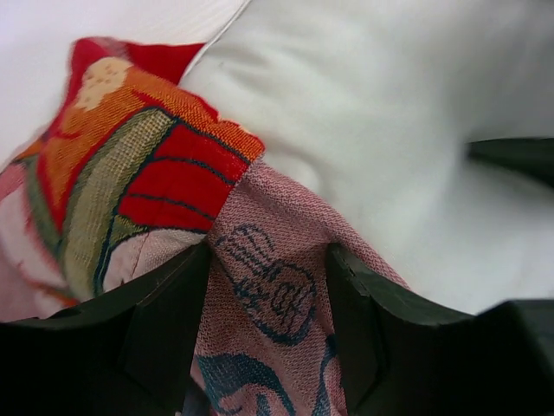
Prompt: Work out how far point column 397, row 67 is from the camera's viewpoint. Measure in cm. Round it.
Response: 18cm

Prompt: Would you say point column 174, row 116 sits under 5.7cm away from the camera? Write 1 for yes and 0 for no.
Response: 0

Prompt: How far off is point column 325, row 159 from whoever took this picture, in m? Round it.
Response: 0.17m

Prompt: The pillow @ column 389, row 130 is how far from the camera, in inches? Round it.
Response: 7in

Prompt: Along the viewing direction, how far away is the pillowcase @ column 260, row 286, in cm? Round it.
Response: 14cm

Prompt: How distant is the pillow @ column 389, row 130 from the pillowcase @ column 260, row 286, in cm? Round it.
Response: 11cm

